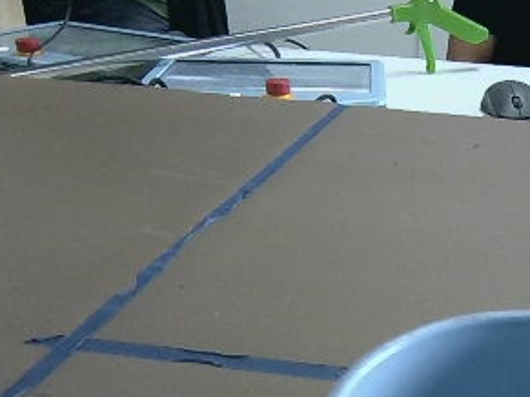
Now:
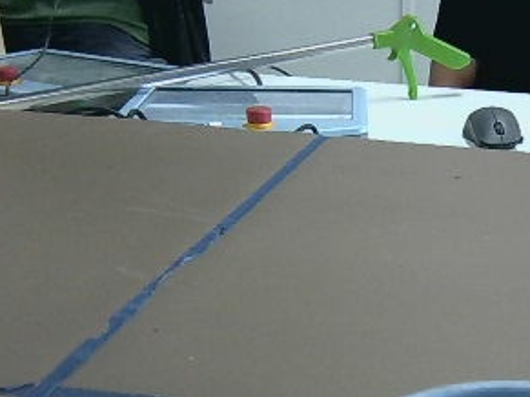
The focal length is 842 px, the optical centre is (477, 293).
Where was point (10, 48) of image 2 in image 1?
[31, 20]
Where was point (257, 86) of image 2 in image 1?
[276, 59]
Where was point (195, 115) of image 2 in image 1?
[215, 87]
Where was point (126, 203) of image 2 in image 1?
[150, 167]
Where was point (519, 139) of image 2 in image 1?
out of view
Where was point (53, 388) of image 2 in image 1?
[83, 340]
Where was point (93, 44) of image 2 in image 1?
[112, 17]
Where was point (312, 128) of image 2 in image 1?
[331, 98]
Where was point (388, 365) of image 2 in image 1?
[409, 322]
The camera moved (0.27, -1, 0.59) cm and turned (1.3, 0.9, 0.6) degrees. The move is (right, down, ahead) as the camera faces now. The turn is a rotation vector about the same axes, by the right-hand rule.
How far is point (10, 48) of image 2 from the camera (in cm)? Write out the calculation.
In image 1: (31, 20)
Lens distortion: small
Corrected for the turn = (31, 20) rotated by (-1.3, -0.9, -0.6) degrees = (14, 43)
Shift in y = 43 - 48 = -5 px, too small to triangulate
Depth ≈ 153.3 cm
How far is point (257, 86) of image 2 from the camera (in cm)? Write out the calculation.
In image 1: (276, 59)
Lens distortion: small
Corrected for the turn = (276, 59) rotated by (-1.3, -0.9, -0.6) degrees = (261, 81)
Shift in y = 81 - 86 = -5 px, too small to triangulate
Depth ≈ 117.9 cm
